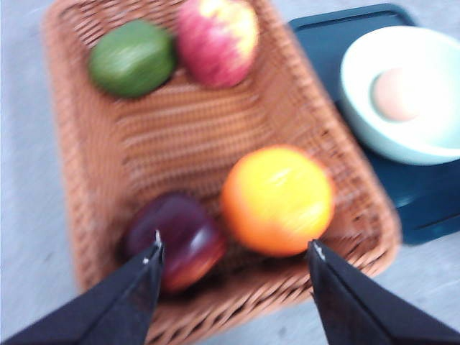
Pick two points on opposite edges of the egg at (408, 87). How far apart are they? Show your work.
Actual size ≈ 5.4 cm
Opposite edges: (405, 66), (414, 117)
Apparent size = √((414 − 405)² + (117 − 66)²) = 52 px
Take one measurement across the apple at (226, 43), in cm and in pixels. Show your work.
Actual size ≈ 6.8 cm
Opposite edges: (177, 43), (256, 43)
Apparent size = 256 − 177 = 79 px
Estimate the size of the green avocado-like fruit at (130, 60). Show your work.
Actual size ≈ 7.6 cm
Opposite edges: (94, 81), (171, 38)
Apparent size = √((171 − 94)² + (81 − 38)²) = 88 px
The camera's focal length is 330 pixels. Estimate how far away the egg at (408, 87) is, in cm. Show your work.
Depth = focal length × actual size / apparent size = 330 × 5.4 / 52 = 34.3 cm
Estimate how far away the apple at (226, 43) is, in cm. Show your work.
Depth = focal length × actual size / apparent size = 330 × 6.8 / 79 = 28.4 cm
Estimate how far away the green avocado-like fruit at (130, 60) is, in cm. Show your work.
Depth = focal length × actual size / apparent size = 330 × 7.6 / 88 = 28.5 cm
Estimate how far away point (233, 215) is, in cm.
21.6
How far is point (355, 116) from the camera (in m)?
0.280
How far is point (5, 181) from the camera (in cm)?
27.4
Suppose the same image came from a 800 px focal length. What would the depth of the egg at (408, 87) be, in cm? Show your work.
Depth = focal length × actual size / apparent size = 800 × 5.4 / 52 = 83.1 cm
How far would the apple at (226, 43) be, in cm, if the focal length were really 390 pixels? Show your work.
Depth = focal length × actual size / apparent size = 390 × 6.8 / 79 = 33.6 cm
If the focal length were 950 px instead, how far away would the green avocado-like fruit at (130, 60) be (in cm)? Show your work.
Depth = focal length × actual size / apparent size = 950 × 7.6 / 88 = 82.0 cm
